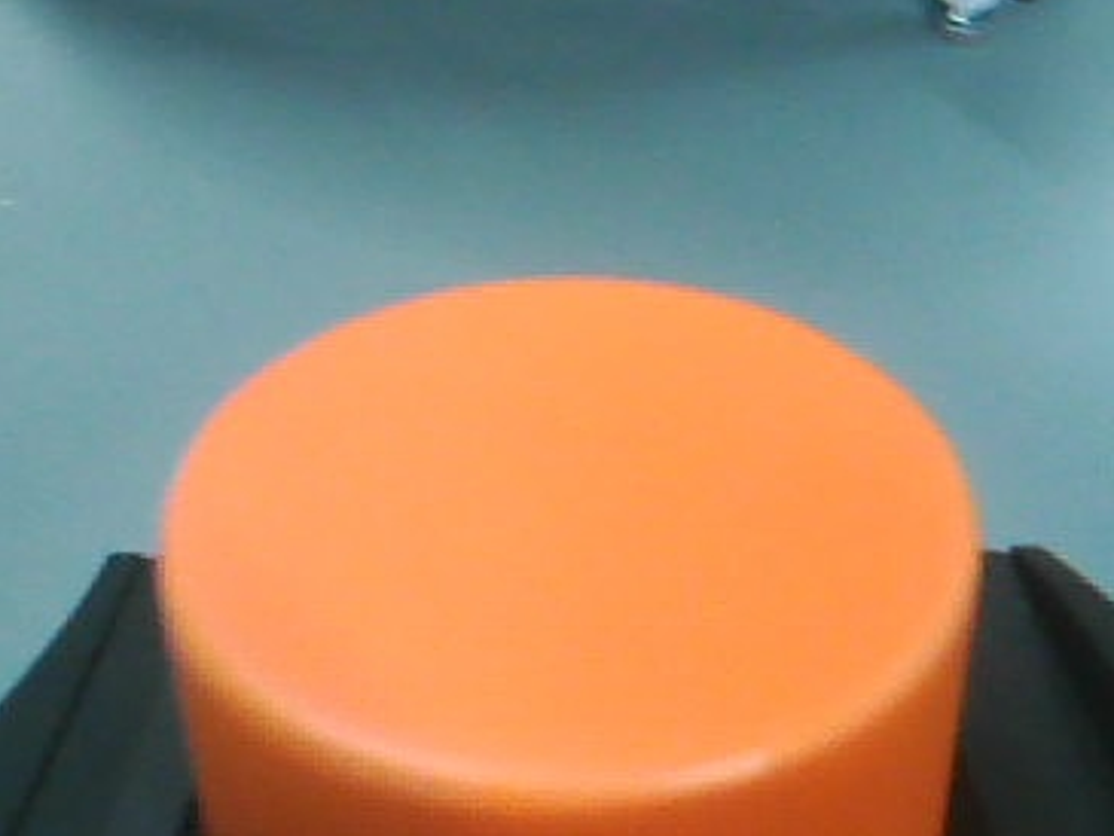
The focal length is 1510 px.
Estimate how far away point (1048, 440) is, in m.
1.25
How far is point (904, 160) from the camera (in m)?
1.47
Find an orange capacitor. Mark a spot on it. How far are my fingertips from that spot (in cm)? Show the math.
Where the fingertips would meet: at (579, 635), depth ≈ 12.0 cm
Orange capacitor: at (569, 581), depth ≈ 8.1 cm
Forward = object depth − fingertip depth = 8.1 − 12.0 = -3.9 cm
Right of the fingertips ≈ -0.1 cm
Down from the fingertips ≈ -1.3 cm
Straight-line distance = √(forward² + right² + down²) = √((-3.9)² + (-0.1)² + (-1.3)²) = 4.1 cm
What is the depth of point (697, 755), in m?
0.07
